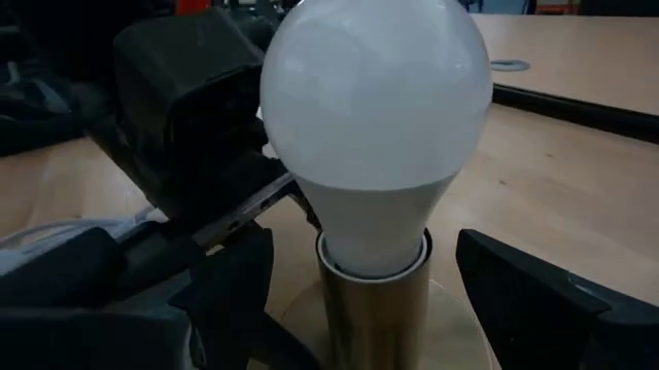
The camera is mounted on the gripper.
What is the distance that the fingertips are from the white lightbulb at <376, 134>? 4.9 cm
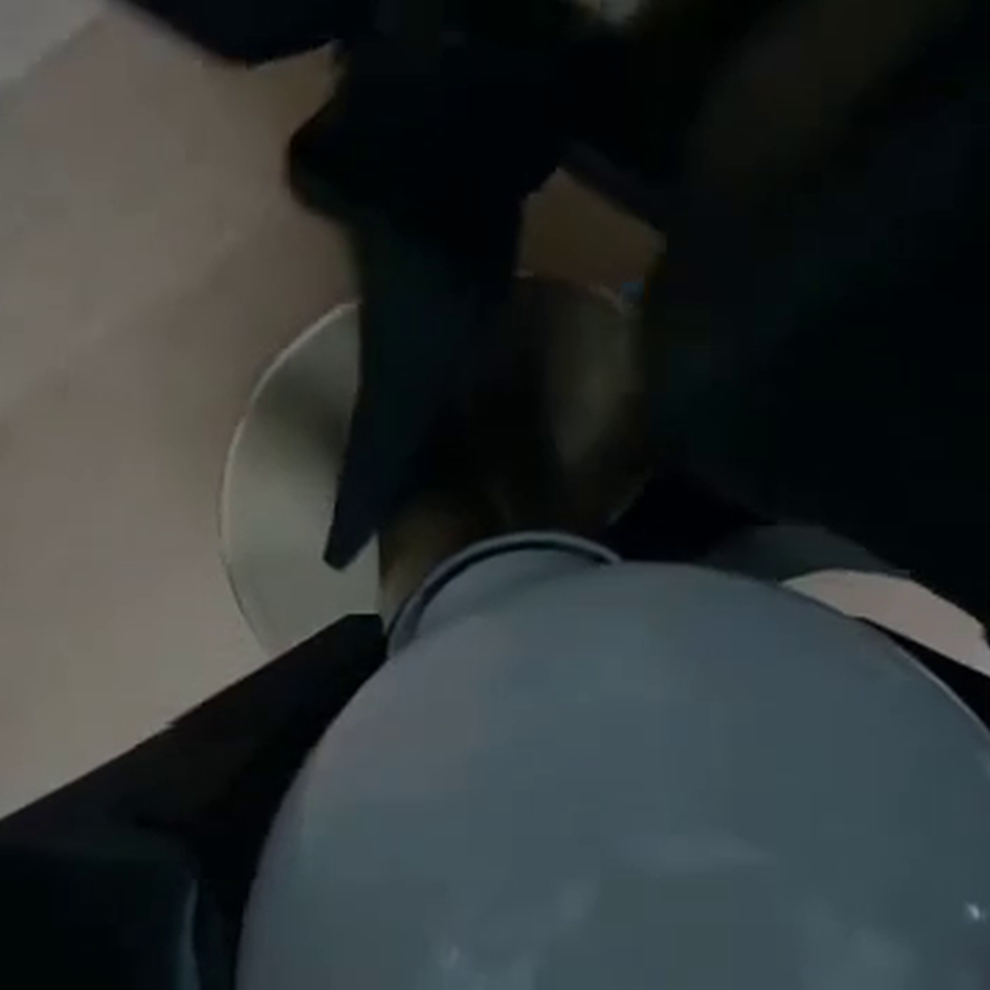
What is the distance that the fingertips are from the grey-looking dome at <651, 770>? 5.0 cm
